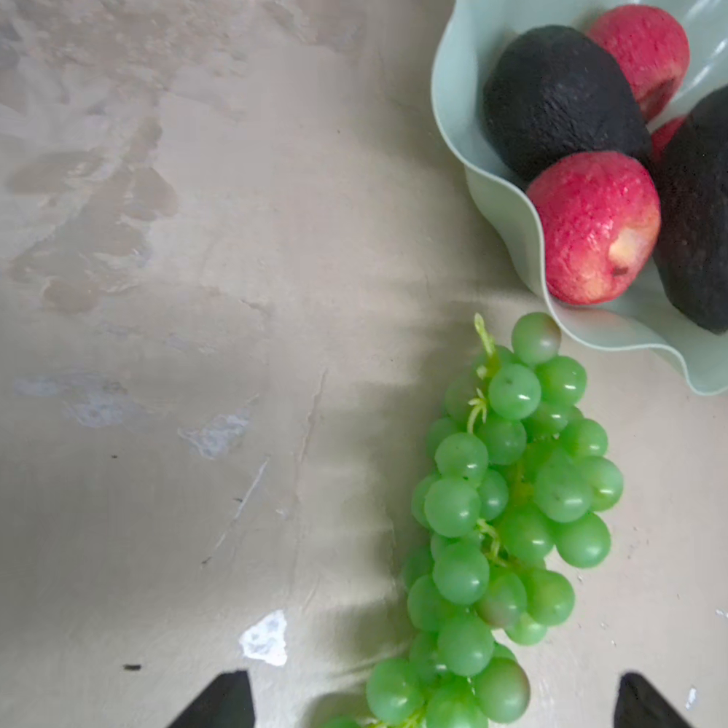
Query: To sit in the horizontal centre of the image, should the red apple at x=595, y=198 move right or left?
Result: left
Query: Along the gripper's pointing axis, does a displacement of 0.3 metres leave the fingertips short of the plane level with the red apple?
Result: no
